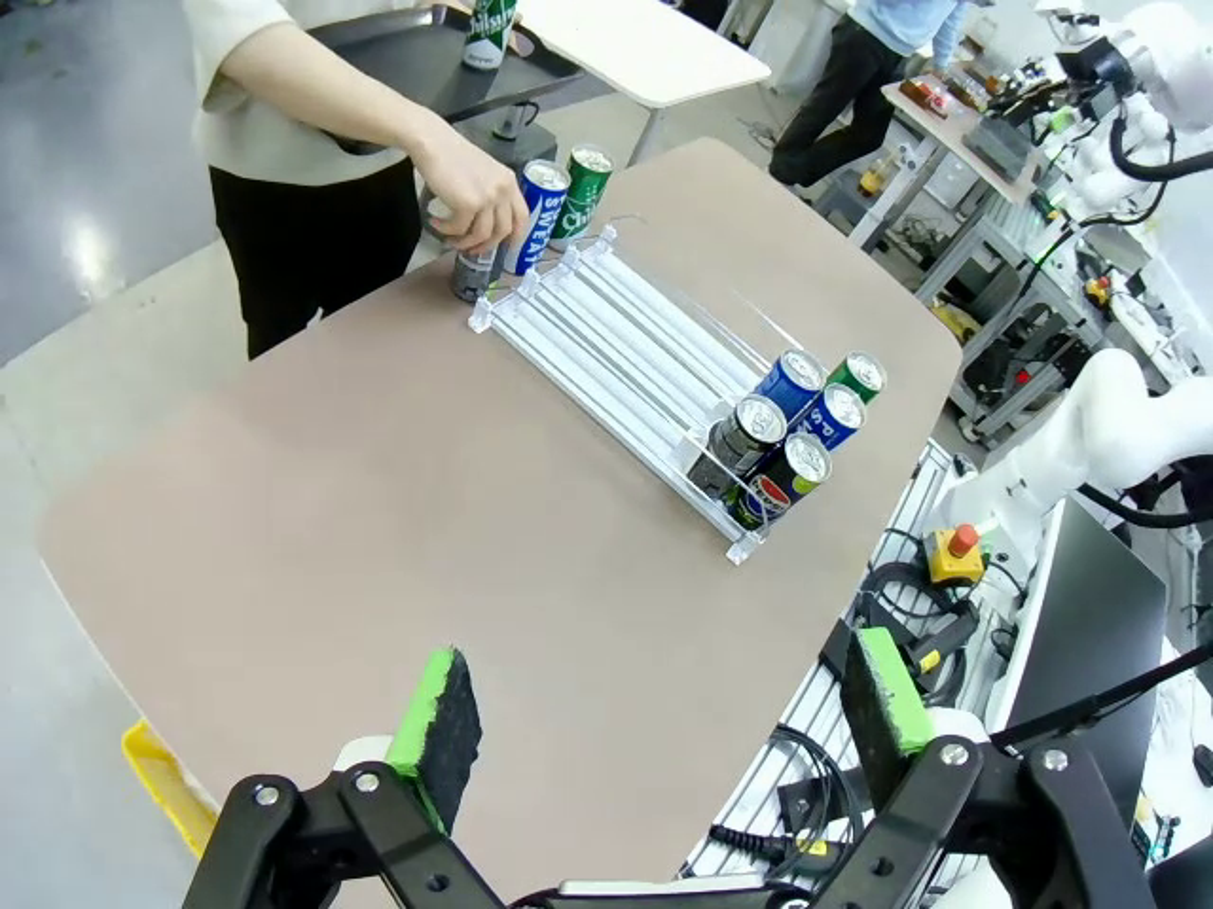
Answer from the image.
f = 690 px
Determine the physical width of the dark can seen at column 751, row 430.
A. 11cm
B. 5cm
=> B
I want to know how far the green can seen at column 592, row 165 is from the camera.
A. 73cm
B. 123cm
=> A
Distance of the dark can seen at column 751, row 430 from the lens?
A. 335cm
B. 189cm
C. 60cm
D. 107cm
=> C
